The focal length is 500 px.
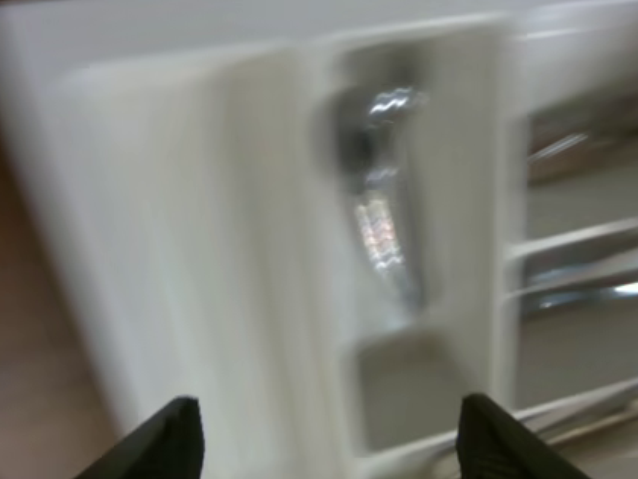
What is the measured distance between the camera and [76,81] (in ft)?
0.547

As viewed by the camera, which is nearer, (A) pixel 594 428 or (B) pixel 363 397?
(B) pixel 363 397

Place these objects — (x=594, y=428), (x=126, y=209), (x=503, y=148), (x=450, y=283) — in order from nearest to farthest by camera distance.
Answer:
1. (x=503, y=148)
2. (x=126, y=209)
3. (x=450, y=283)
4. (x=594, y=428)

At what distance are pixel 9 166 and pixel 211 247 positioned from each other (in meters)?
0.090

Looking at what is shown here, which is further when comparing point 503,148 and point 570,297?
point 570,297

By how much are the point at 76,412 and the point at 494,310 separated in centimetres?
21.6

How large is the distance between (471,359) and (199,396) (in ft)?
0.481

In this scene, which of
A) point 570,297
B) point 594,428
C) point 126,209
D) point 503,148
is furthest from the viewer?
point 594,428

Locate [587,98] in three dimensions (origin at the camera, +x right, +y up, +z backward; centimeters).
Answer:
(13.8, 7.3, -24.9)

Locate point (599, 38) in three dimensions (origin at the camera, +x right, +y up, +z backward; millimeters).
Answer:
(140, 100, -240)

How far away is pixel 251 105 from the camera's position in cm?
21.7

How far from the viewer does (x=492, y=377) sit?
24.5 centimetres

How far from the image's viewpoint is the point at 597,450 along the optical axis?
33.4cm

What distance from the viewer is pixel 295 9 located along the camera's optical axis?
0.552ft

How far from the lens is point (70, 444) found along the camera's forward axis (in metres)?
0.261

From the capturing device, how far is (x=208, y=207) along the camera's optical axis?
0.757 feet

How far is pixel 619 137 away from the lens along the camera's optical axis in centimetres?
25.7

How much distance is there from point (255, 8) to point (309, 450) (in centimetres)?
24.3

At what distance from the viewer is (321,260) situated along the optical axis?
0.252m

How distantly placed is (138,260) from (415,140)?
14.1cm

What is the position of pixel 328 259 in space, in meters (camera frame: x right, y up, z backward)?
(0.005, -0.010, -0.253)

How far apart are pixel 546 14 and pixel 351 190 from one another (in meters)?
0.110
